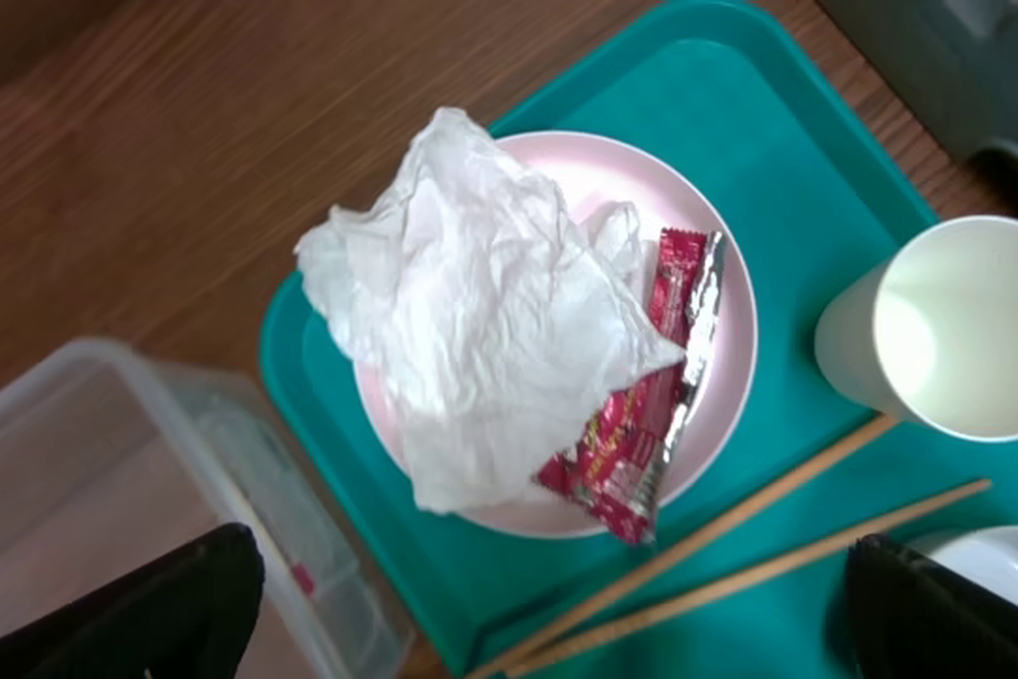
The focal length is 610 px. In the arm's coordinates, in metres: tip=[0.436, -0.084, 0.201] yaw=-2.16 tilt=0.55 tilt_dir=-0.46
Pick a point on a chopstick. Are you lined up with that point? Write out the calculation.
Chopstick: pixel (828, 546)
Going straight down, the gripper lands at: (584, 450)
Offset right in the image ~ 0.114 m
Offset up in the image ~ -0.043 m
Image right, in the arm's axes = (cos(yaw), sin(yaw)) = (cos(-2.16), sin(-2.16)) = (-0.556, -0.831)
Image up, in the arm's axes = (-sin(yaw), cos(yaw)) = (0.831, -0.556)
Move = offset right * image right + offset up * image up = 0.114 * (-0.556, -0.831) + (-0.043) * (0.831, -0.556) = (-0.099, -0.071) m
Goal = tip + move = (0.436, -0.084) + (-0.099, -0.071) = (0.337, -0.155) m
Length of the move = sqrt((-0.099)**2 + (-0.071)**2) = 0.122 m
Lined up (within 0.02 m)? 0.122 >= 0.02, so no
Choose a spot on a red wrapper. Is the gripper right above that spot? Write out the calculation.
Red wrapper: pixel (602, 474)
Going straight down, the gripper lands at: (584, 450)
Offset right in the image ~ 0.009 m
Offset up in the image ~ -0.011 m
Image right, in the arm's axes = (cos(yaw), sin(yaw)) = (cos(-2.16), sin(-2.16)) = (-0.556, -0.831)
Image up, in the arm's axes = (-sin(yaw), cos(yaw)) = (0.831, -0.556)
Move = offset right * image right + offset up * image up = 0.009 * (-0.556, -0.831) + (-0.011) * (0.831, -0.556) = (-0.014, -0.001) m
Goal = tip + move = (0.436, -0.084) + (-0.014, -0.001) = (0.422, -0.085) m
Length of the move = sqrt((-0.014)**2 + (-0.001)**2) = 0.014 m
Lined up (within 0.02 m)? 0.014 < 0.02, so yes
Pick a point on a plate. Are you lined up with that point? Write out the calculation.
Plate: pixel (602, 170)
Going straight down, the gripper lands at: (584, 450)
Offset right in the image ~ 0.008 m
Offset up in the image ~ 0.132 m
Image right, in the arm's axes = (cos(yaw), sin(yaw)) = (cos(-2.16), sin(-2.16)) = (-0.556, -0.831)
Image up, in the arm's axes = (-sin(yaw), cos(yaw)) = (0.831, -0.556)
Move = offset right * image right + offset up * image up = 0.008 * (-0.556, -0.831) + 0.132 * (0.831, -0.556) = (0.105, -0.080) m
Goal = tip + move = (0.436, -0.084) + (0.105, -0.080) = (0.541, -0.164) m
Length of the move = sqrt(0.105**2 + (-0.080)**2) = 0.132 m
Lined up (within 0.02 m)? 0.132 >= 0.02, so no
